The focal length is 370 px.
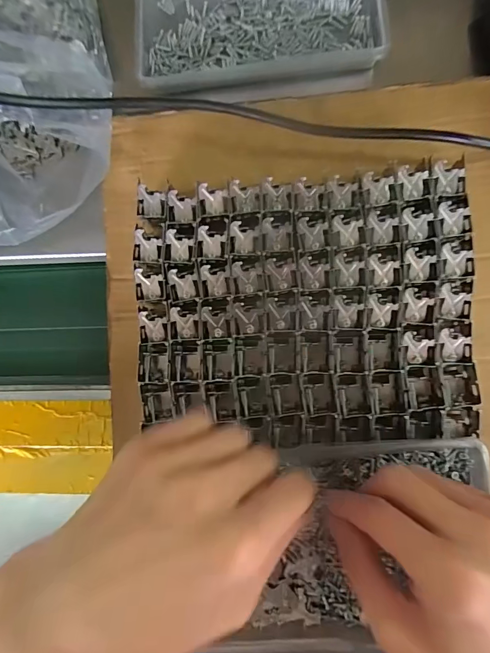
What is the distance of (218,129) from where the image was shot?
30.3 cm

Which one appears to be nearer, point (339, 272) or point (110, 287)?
point (339, 272)

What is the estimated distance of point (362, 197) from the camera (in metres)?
0.260

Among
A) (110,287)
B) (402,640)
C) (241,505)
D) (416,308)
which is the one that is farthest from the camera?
(110,287)

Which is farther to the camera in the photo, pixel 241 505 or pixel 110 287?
pixel 110 287

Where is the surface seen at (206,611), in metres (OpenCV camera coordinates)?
(-0.015, 0.107, 0.138)

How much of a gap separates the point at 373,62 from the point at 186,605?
38.9 centimetres

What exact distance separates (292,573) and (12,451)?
0.255 metres

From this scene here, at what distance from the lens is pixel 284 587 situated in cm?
22.9

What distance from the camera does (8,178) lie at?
310 millimetres

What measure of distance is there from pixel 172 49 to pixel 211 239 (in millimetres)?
197

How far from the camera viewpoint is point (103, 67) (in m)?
0.331

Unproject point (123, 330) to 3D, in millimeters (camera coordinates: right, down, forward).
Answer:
(-102, 3, 305)

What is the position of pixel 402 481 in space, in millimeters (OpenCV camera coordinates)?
(83, 81, 193)

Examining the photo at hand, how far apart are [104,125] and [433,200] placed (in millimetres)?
243

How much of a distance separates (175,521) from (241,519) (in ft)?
0.082

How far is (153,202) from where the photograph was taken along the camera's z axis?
274 mm

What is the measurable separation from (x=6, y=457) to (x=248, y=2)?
456 mm

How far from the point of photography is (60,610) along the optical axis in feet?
0.450

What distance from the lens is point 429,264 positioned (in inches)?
9.94

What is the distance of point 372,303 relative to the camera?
0.252 m

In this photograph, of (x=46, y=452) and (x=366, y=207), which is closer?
(x=366, y=207)

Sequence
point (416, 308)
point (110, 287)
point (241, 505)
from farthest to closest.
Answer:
point (110, 287)
point (416, 308)
point (241, 505)
